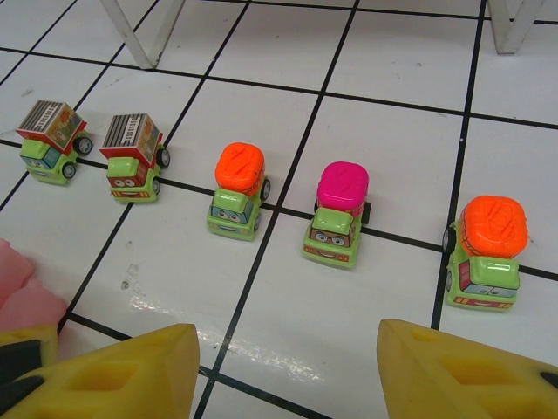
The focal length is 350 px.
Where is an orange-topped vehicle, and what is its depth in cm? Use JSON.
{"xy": [245, 185], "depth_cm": 19.0}
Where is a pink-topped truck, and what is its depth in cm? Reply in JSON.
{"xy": [332, 239], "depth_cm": 17.7}
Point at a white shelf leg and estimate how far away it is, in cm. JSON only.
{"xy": [510, 34], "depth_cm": 23.3}
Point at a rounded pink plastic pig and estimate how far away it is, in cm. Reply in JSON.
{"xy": [16, 268], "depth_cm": 20.8}
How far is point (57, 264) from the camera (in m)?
0.222
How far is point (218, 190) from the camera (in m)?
0.193
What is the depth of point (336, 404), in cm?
16.3
